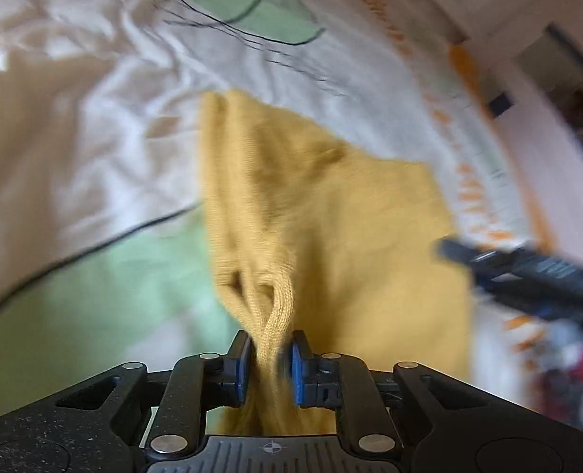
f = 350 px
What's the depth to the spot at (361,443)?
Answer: It's 58mm away.
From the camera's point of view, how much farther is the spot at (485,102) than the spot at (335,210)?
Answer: Estimated 828mm.
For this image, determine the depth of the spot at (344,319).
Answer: That's 170mm.
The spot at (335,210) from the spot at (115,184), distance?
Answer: About 120mm, straight-line.
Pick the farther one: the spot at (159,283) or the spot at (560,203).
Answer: The spot at (560,203), I'd say.
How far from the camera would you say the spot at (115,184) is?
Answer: That's 155mm.
